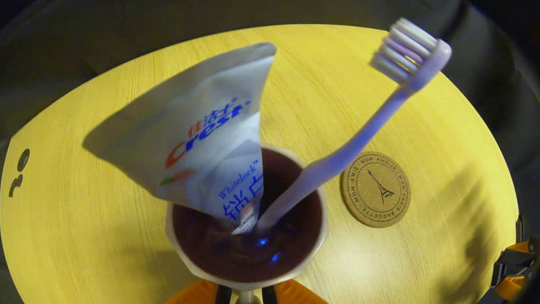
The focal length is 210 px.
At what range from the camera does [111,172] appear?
198 millimetres

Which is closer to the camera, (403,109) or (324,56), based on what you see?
(403,109)

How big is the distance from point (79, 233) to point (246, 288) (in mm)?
240

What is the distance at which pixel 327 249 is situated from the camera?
0.584 ft

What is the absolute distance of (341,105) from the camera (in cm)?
26.6

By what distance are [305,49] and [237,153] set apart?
1.117ft

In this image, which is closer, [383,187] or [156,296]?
[156,296]

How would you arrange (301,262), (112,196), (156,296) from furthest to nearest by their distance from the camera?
(112,196) > (156,296) > (301,262)

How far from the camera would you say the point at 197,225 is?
0.10m

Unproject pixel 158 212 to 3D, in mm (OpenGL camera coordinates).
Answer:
(-115, -68, -182)

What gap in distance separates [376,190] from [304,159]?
9.3cm

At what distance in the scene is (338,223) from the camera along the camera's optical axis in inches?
7.54

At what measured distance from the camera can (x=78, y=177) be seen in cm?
19.0

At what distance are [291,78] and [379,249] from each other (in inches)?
10.69

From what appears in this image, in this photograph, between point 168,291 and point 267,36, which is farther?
point 267,36

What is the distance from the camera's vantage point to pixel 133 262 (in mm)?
152

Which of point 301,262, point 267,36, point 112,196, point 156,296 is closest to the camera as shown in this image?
point 301,262

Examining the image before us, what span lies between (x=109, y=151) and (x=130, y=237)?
19.7 cm

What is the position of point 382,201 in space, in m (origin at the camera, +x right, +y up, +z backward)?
(0.129, -0.057, -0.204)

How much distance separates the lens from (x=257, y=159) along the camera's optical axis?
0.08 metres

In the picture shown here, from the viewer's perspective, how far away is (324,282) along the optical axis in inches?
6.33

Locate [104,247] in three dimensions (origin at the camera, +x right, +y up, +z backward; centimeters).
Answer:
(-18.6, -11.6, -15.3)

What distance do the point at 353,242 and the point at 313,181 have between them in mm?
150
